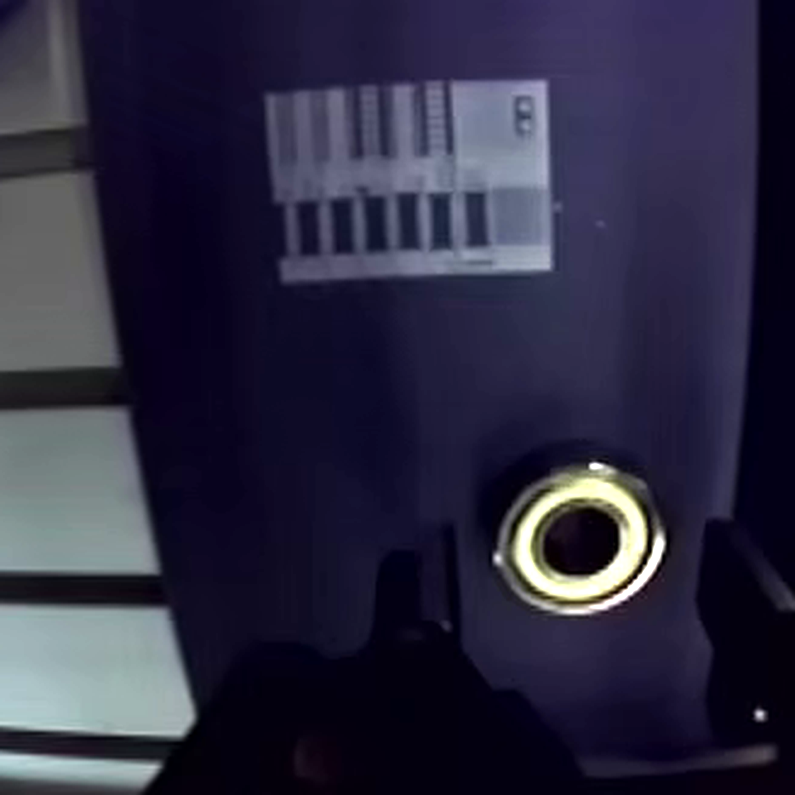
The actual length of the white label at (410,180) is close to 0.05 meters.
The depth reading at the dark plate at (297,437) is 0.18 meters.
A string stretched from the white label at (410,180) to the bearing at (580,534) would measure 0.08 meters.
